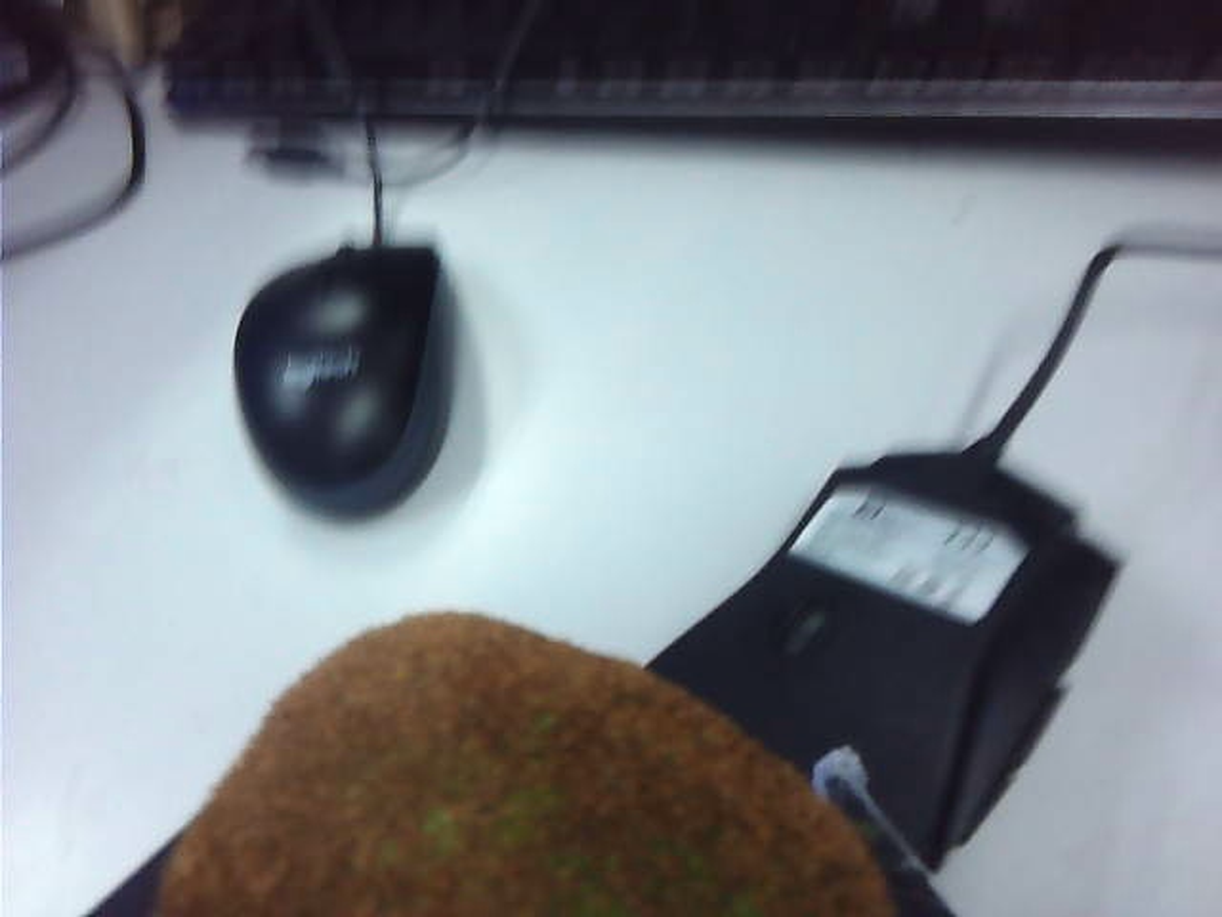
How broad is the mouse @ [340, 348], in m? 0.058 meters
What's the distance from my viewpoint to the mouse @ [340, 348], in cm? 24.2 centimeters
